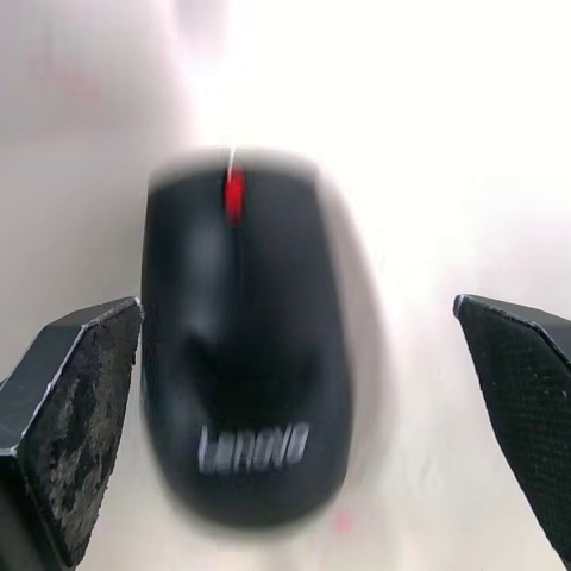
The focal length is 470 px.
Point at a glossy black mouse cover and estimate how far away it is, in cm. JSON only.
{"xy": [248, 401], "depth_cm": 11.5}
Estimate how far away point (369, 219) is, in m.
0.161
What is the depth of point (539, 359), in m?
0.072
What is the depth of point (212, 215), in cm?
13.5
